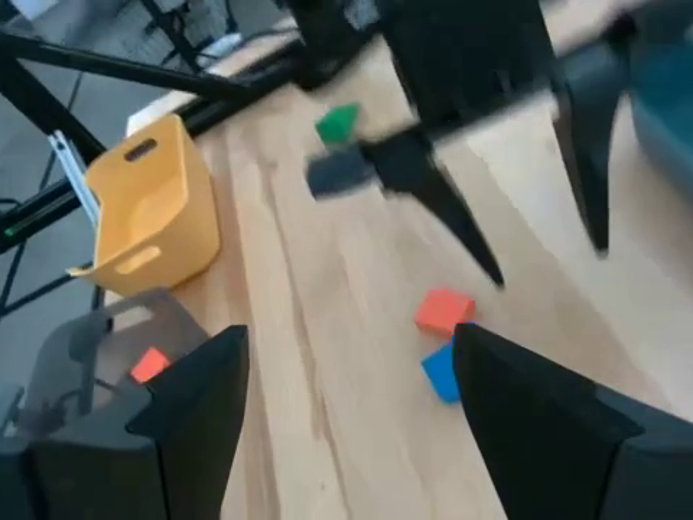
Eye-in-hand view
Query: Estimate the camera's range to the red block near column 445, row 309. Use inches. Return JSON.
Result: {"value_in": 12.9}
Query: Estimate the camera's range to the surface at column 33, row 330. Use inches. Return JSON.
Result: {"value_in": 75.4}
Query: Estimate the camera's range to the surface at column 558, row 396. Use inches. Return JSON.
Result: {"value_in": 2.8}
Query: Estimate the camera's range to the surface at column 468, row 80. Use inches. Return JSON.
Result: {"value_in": 7.0}
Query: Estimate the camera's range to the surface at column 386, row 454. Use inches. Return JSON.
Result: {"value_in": 11.8}
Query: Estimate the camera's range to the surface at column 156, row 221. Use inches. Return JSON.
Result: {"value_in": 21.7}
